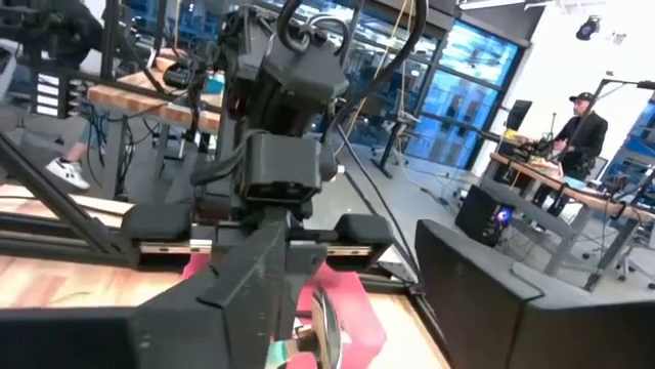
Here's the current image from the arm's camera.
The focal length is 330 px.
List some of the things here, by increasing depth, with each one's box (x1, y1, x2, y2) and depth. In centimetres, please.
- wooden desk: [0, 184, 448, 369], 41.0 cm
- red box: [288, 264, 386, 369], 43.6 cm
- wooden desk: [88, 69, 222, 133], 130.2 cm
- wooden desk: [490, 153, 655, 220], 268.6 cm
- black computer tower: [455, 186, 514, 247], 326.3 cm
- black monitor: [506, 99, 532, 130], 369.9 cm

